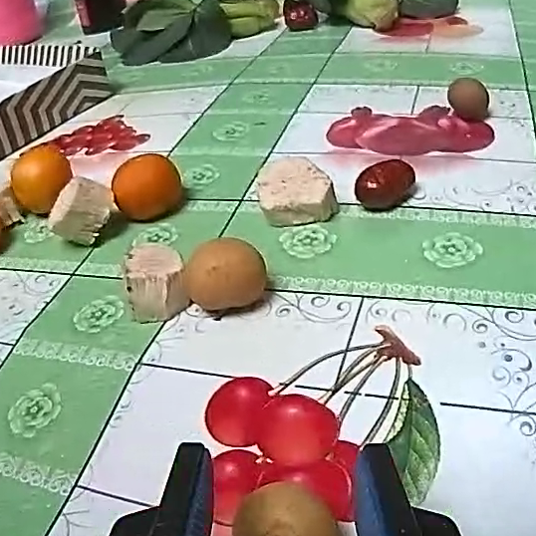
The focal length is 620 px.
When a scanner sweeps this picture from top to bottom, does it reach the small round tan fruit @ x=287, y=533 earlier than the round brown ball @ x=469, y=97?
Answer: No.
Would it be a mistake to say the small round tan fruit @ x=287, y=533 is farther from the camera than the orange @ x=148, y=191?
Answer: Yes.
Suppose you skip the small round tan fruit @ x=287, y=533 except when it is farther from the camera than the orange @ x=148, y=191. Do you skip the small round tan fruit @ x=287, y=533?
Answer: Yes.
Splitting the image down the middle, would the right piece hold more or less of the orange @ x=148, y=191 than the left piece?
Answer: Less.
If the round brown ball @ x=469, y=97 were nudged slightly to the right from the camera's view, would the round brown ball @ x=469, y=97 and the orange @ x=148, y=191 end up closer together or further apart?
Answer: Further apart.
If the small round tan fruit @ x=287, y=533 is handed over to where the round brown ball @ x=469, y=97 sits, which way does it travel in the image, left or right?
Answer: Right.
